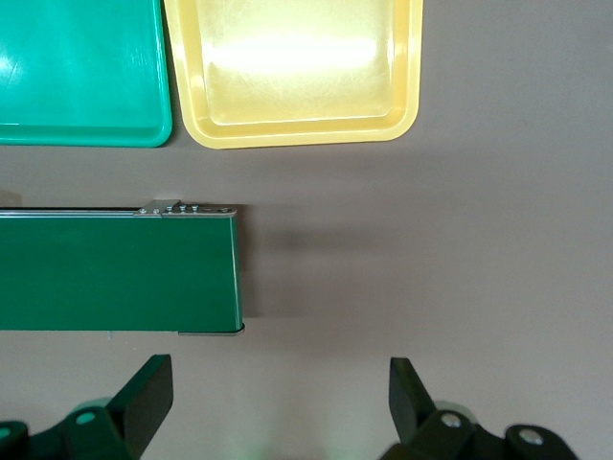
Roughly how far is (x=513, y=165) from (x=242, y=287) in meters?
0.388

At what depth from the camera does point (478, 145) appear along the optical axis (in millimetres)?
450

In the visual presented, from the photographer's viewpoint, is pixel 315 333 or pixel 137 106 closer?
pixel 137 106

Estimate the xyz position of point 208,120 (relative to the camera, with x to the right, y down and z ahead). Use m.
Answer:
(-0.119, -0.132, 0.437)

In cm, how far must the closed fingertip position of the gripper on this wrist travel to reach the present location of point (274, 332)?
39.2

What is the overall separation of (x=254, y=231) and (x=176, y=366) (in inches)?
10.19

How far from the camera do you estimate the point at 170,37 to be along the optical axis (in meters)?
0.390

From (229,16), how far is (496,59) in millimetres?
304

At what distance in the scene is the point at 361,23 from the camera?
0.406 metres

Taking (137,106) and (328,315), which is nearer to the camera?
(137,106)

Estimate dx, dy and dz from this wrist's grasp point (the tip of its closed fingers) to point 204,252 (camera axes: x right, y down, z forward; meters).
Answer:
(-0.110, -0.035, 0.265)

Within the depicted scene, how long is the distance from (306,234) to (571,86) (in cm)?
35.8

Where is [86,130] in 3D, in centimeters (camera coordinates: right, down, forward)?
(-26.6, -12.1, 44.0)

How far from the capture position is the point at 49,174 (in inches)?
18.44

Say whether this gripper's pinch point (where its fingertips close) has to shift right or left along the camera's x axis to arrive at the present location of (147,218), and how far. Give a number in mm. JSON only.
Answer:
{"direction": "left", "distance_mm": 171}

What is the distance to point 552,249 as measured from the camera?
0.495 meters

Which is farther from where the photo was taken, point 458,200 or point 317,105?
point 458,200

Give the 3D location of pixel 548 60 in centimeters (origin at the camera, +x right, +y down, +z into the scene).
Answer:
(27.2, -19.4, 41.7)

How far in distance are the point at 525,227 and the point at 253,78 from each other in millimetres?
394

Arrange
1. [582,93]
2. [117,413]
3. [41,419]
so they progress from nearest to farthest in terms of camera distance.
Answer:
[117,413] < [582,93] < [41,419]

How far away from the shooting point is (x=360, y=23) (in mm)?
406

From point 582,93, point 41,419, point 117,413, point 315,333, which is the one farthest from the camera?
point 41,419

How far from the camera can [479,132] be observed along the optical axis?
1.459 ft

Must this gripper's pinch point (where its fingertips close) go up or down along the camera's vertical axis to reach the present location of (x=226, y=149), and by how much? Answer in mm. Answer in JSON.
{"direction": "up", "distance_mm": 156}

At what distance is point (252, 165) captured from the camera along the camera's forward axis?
0.461 metres

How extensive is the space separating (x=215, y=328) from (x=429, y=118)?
1.199 ft

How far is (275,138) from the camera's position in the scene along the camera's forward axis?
42.7cm
